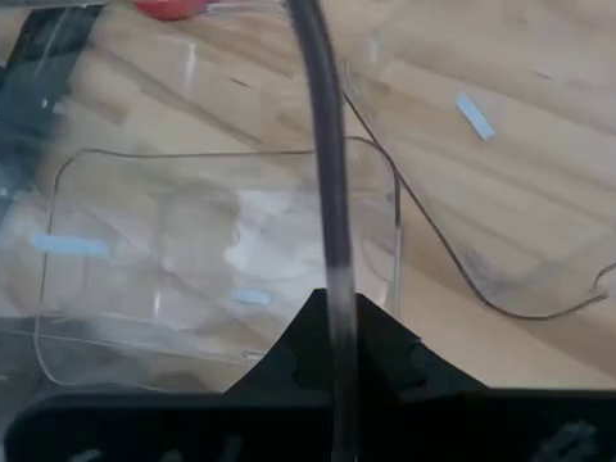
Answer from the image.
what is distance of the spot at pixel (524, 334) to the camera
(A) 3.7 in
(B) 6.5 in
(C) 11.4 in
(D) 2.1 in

(C) 11.4 in

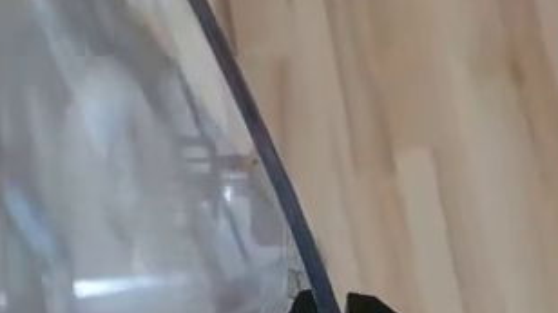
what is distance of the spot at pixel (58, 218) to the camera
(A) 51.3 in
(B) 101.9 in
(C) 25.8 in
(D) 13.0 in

(D) 13.0 in

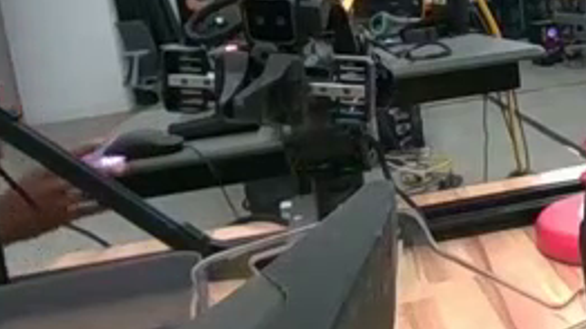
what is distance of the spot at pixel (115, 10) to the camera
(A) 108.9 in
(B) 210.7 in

(B) 210.7 in

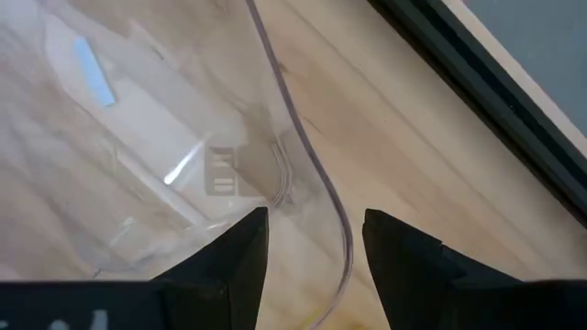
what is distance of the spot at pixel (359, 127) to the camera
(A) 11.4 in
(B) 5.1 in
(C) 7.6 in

(C) 7.6 in

